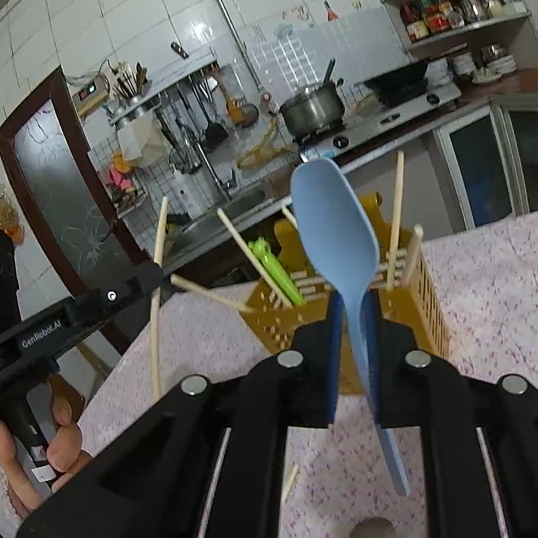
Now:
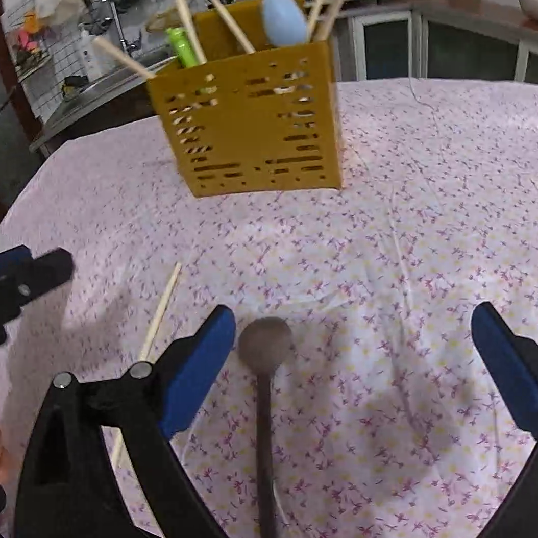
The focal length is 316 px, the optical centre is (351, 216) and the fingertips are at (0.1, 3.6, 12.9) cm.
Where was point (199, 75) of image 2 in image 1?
[291, 316]
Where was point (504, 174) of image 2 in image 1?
out of view
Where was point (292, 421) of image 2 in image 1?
out of view
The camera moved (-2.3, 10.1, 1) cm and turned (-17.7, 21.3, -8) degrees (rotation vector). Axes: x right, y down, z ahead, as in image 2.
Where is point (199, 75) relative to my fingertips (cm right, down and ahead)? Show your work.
In image 1: (291, 316)
Lens distortion: too large to triangulate
Depth ~ 20.0 cm
Right of the camera ~ -11.4 cm
Down from the camera ~ -10.6 cm
Offset = (right, down, depth) - fingertips = (-11.4, -10.6, 20.0) - (0.1, 3.6, 12.9) = (-11.5, -14.2, 7.1) cm
Between the fingers? no
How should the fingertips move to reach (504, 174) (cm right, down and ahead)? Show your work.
In image 1: out of view, so can't triangulate
Depth ~ 27.3 cm
Right of the camera ~ 14.6 cm
Down from the camera ~ -4.0 cm
Offset = (right, down, depth) - fingertips = (14.6, -4.0, 27.3) - (0.1, 3.6, 12.9) = (14.5, -7.6, 14.4) cm
Between the fingers? no
